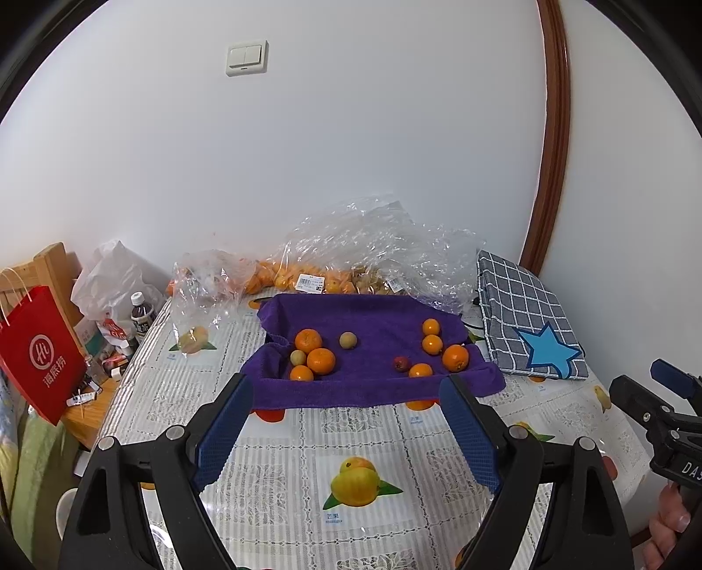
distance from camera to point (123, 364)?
0.505 meters.
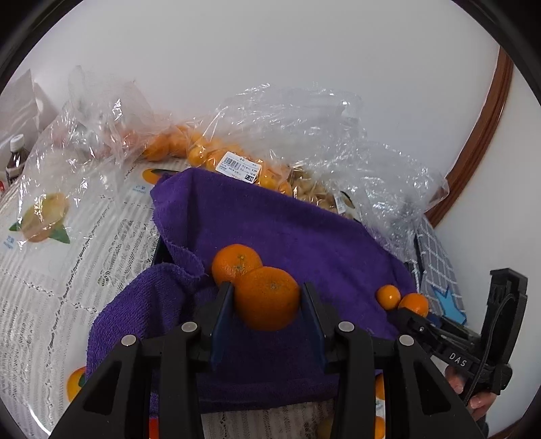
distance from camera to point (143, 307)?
0.092 meters.
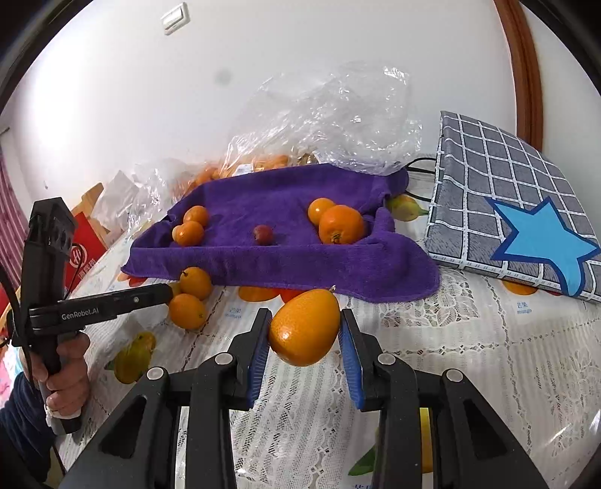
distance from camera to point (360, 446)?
0.091 meters.
